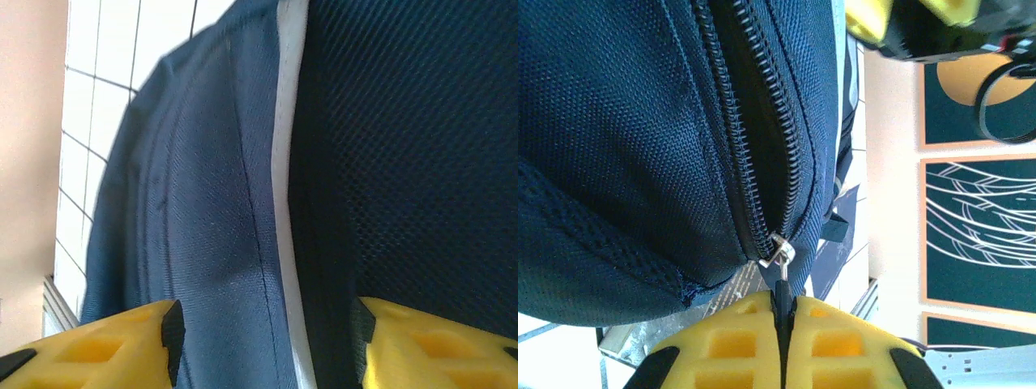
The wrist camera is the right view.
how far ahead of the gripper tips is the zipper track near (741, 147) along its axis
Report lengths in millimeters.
It's 7 mm.
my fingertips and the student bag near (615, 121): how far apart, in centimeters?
About 6.7 cm from the student bag near (615, 121).
